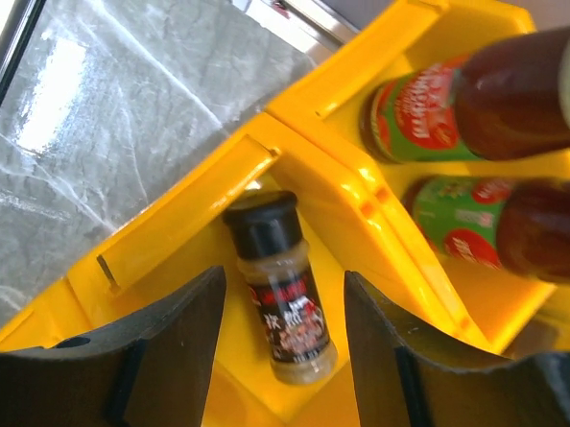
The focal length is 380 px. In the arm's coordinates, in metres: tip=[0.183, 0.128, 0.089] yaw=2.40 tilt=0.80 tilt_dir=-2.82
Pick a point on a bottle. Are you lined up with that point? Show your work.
Bottle: pixel (263, 223)
Spot straight below the gripper: (247, 250)
Gap right in the picture ≈ 0.006 m
Gap up in the picture ≈ 0.014 m
Picture right, in the arm's axes = (cos(yaw), sin(yaw)) = (cos(2.40), sin(2.40)) = (-0.737, 0.675)
Picture up, in the arm's axes = (-sin(yaw), cos(yaw)) = (-0.675, -0.737)
Move = gap right × picture right + gap up × picture up = 0.006 × (-0.737, 0.675) + 0.014 × (-0.675, -0.737) = (-0.014, -0.006) m
Target = tip + move = (0.183, 0.128) + (-0.014, -0.006) = (0.169, 0.122) m
Length of the move = √((-0.014)² + (-0.006)²) = 0.015 m
Lined up (within 0.02 m)? 0.015 < 0.02, so yes
